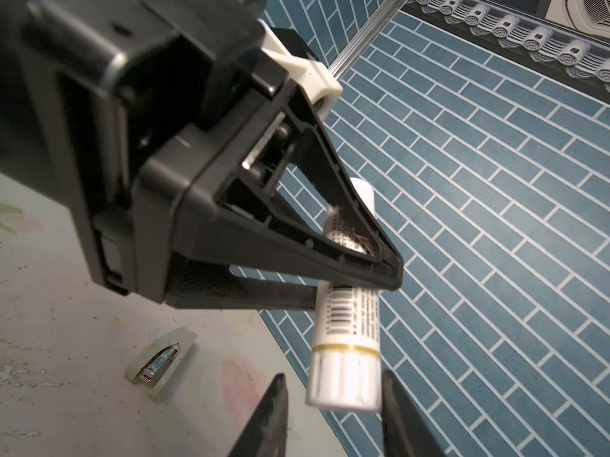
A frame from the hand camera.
Prompt: how far do my fingers have to go to hit the white glue stick, each way
(Unit: metres) Format: JSON Positive means right and up and forward.
Response: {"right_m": 0.006, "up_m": 0.016, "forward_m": -0.002}

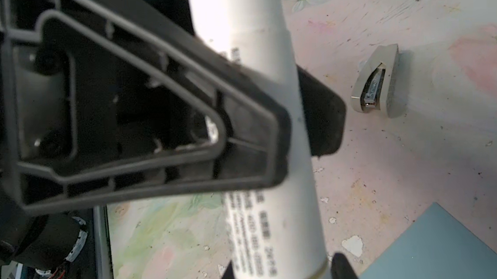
Prompt: how far do my fingers have to go to hit the white glue stick, each way
(Unit: metres) Format: JSON Count right and up and forward as positive.
Response: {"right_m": -0.001, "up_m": 0.036, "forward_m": -0.016}

